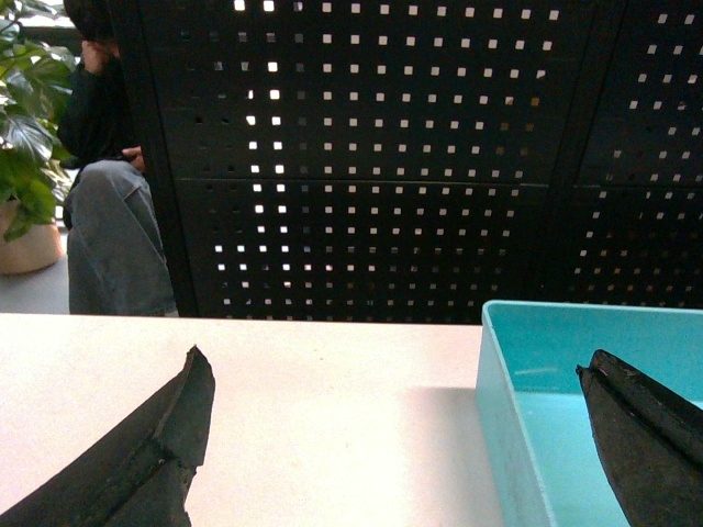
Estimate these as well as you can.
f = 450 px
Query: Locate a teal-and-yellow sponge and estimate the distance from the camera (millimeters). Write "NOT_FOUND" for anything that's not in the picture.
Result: NOT_FOUND
